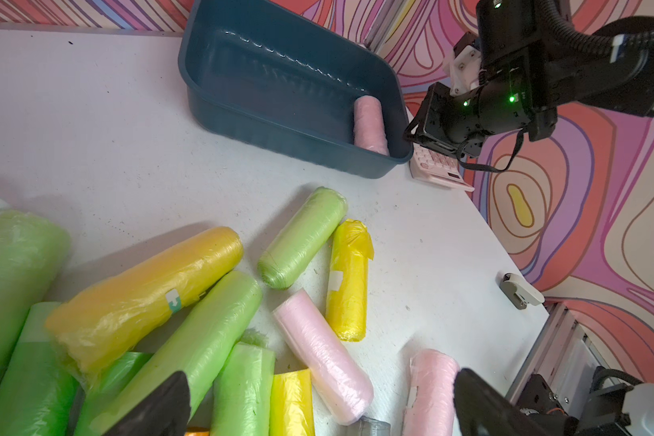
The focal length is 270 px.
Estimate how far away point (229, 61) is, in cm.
43.9
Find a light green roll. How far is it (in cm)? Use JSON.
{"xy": [292, 250], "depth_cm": 30.4}
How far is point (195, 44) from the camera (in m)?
0.373
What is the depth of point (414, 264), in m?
0.436
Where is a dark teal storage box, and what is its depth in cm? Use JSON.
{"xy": [276, 77], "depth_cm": 47.3}
